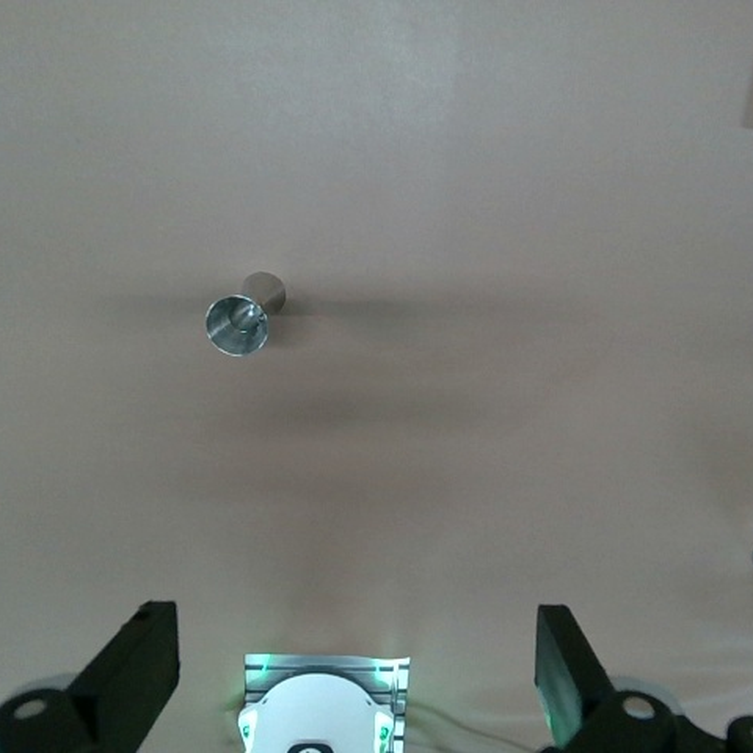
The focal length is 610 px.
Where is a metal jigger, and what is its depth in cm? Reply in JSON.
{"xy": [239, 317], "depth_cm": 47.3}
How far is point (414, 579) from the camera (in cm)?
68.8
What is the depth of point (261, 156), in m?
0.524
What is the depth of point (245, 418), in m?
0.610
